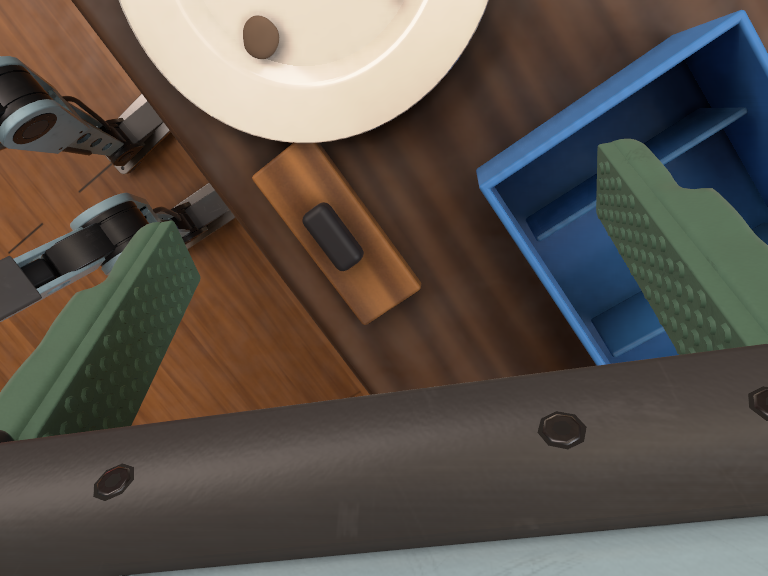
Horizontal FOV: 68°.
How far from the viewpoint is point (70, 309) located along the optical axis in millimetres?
124

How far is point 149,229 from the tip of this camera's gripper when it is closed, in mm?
61

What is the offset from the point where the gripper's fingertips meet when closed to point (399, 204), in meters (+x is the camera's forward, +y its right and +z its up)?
(0.267, 0.012, 0.042)

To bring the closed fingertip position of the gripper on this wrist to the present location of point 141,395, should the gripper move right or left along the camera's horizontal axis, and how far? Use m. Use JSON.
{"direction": "left", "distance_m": 0.053}

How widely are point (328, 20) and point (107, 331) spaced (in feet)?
1.073

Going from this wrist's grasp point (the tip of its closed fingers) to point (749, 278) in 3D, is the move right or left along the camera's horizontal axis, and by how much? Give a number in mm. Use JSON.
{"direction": "right", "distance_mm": 57}

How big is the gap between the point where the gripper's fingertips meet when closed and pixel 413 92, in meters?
0.253

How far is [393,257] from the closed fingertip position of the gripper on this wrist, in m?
0.265

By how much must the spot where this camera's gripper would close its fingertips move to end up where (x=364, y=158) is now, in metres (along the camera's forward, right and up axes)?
(0.261, -0.014, 0.075)

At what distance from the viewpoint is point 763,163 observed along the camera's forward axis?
1.127 ft

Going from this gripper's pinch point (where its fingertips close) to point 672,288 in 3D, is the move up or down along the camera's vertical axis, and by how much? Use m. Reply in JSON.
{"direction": "down", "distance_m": 0.019}

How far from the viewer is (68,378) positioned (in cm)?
10.5

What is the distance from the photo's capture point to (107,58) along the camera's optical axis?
1.205 m

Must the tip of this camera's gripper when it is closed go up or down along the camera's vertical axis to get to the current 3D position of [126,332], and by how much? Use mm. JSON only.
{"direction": "down", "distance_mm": 29}

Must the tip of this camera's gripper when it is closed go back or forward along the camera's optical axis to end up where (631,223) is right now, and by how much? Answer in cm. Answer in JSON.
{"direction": "back", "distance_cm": 3.1}

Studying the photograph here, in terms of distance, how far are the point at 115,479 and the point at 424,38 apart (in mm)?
359

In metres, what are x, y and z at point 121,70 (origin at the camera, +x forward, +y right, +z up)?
(1.209, -0.559, 0.463)

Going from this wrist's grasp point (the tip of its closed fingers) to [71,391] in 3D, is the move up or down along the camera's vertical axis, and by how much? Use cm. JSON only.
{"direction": "down", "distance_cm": 3.8}

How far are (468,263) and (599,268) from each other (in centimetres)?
9.3

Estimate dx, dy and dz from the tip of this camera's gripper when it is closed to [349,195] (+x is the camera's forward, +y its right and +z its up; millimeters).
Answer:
(256, -24, 47)
